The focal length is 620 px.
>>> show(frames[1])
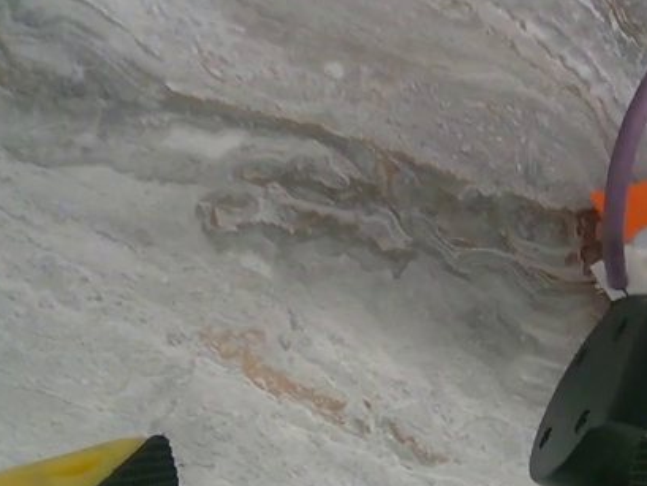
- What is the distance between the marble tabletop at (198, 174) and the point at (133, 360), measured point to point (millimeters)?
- About 89 mm.
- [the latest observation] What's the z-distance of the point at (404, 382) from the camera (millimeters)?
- About 291 mm.
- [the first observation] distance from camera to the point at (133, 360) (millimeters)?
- About 271 mm.
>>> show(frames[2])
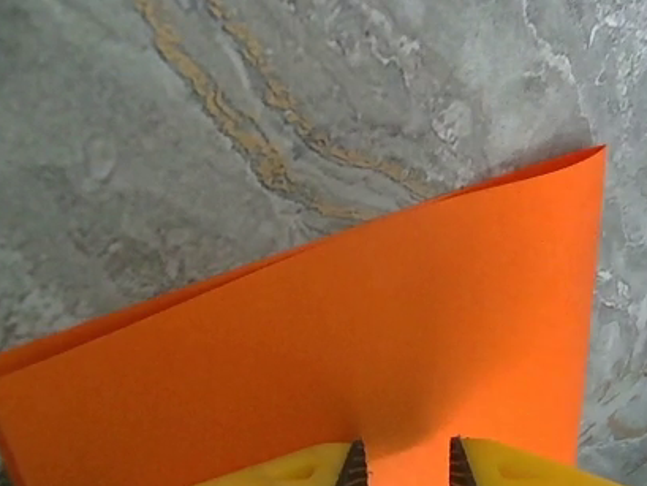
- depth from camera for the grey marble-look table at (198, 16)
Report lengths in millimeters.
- About 61 mm.
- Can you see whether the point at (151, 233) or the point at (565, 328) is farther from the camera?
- The point at (565, 328).
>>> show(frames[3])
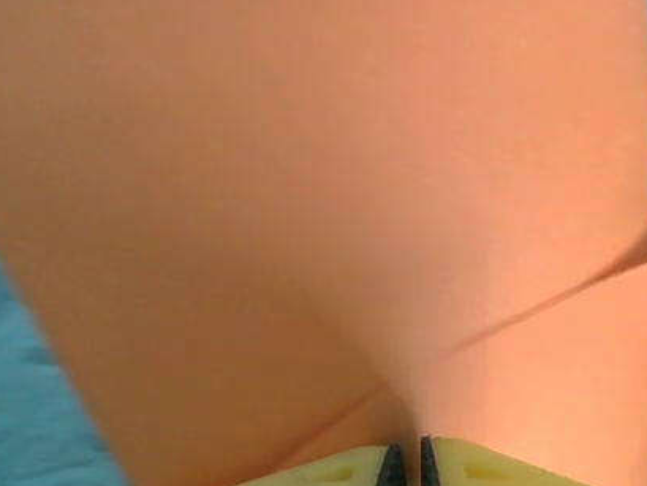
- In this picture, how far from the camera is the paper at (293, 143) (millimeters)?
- About 76 mm.
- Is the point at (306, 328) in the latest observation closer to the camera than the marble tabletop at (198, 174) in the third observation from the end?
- Yes.
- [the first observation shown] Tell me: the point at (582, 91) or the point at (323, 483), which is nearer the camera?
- The point at (323, 483).
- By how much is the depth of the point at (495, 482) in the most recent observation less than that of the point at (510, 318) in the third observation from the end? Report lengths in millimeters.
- 240 mm.
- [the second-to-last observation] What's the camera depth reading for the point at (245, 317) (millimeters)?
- About 74 mm.
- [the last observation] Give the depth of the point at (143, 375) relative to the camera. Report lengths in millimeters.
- About 75 mm.
